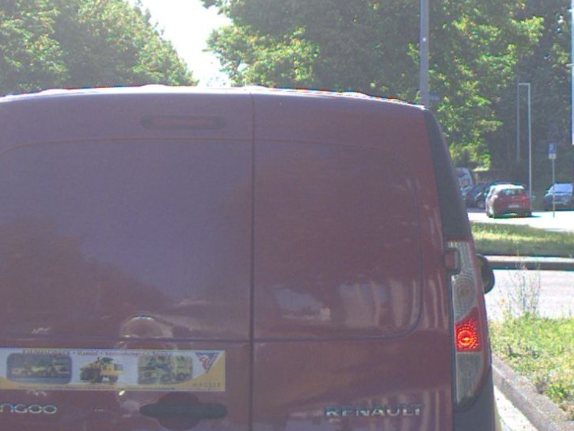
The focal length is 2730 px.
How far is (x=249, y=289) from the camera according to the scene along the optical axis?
7475mm

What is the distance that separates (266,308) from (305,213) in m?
0.28

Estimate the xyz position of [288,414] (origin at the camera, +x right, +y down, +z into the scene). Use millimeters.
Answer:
(4, 540, 7482)

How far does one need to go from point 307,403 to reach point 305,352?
0.14 m

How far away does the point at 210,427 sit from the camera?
7493 mm

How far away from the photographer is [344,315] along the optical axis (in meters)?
7.51

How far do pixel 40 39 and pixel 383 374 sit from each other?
212 feet

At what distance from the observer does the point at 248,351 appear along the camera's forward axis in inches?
294

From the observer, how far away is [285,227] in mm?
7488

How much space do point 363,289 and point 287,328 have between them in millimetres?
235

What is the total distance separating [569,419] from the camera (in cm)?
1628

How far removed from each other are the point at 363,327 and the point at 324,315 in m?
0.11

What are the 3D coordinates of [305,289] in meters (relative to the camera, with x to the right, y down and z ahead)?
(0.05, 0.20, 7.51)

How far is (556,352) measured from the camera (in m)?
21.1

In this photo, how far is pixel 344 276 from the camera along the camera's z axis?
749cm

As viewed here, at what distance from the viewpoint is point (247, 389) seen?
747 centimetres

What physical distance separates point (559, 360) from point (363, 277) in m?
13.1

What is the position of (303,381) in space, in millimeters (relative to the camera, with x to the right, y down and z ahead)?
(44, 450, 7473)
